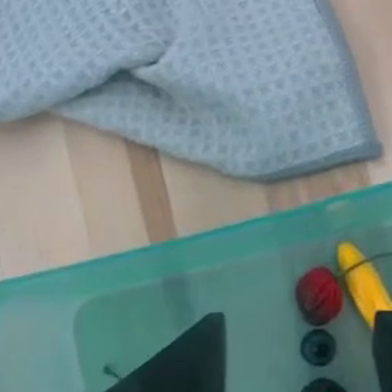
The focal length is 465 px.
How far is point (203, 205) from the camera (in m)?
0.212
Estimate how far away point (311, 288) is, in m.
0.193
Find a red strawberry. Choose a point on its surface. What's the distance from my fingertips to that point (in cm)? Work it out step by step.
Where the fingertips would meet: pixel (300, 328), depth ≈ 10.9 cm
Red strawberry: pixel (320, 292), depth ≈ 19.1 cm
Forward = object depth - fingertip depth = 19.1 - 10.9 = 8.2 cm
Right of the fingertips ≈ 1.6 cm
Down from the fingertips ≈ -0.1 cm
Total distance = √(forward² + right² + down²) = √(8.2² + 1.6² + (-0.1)²) = 8.4 cm
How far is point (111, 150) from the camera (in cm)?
21.9
